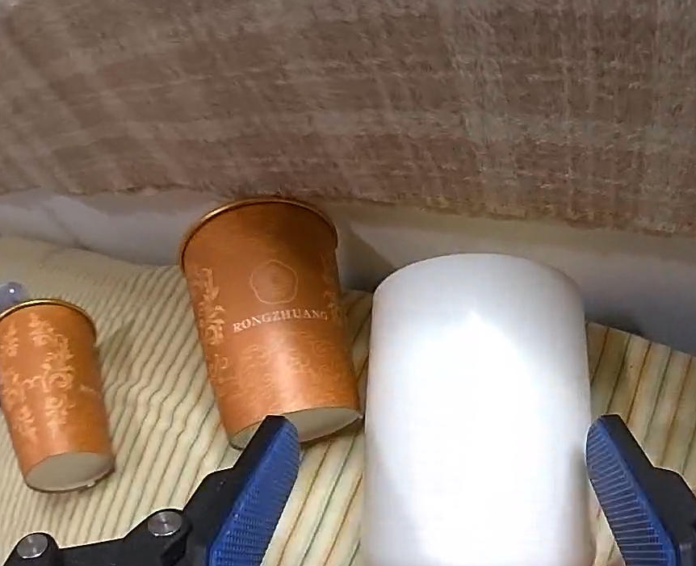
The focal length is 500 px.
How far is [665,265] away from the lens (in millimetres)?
154

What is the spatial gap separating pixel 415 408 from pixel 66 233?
0.343 meters

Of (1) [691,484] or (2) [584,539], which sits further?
(1) [691,484]

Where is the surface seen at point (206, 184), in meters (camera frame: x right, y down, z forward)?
(-0.065, -0.044, 0.216)

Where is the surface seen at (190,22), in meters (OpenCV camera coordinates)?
(-0.052, -0.079, 0.134)

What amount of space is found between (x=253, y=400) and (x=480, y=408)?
77mm

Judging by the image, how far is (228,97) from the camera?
0.159m

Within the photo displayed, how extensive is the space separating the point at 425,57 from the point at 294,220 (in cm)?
8.2

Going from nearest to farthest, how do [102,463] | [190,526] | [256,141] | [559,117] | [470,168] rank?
[190,526], [559,117], [470,168], [256,141], [102,463]

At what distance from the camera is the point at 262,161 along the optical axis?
0.185m

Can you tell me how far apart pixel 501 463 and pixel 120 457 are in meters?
0.198

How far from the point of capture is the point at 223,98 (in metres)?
0.160

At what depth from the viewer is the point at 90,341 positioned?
0.246 m

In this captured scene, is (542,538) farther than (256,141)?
No

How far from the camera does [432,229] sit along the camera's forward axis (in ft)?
0.613

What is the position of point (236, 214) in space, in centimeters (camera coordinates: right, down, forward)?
(-4.1, -2.5, 17.9)

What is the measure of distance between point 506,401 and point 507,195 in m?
0.073

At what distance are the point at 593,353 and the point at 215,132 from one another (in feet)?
0.546

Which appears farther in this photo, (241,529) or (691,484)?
(691,484)

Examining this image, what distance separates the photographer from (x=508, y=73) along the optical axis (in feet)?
0.372

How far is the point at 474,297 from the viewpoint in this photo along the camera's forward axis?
0.125 meters

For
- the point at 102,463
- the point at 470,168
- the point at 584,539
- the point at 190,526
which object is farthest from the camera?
the point at 102,463

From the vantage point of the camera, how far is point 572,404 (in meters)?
0.110
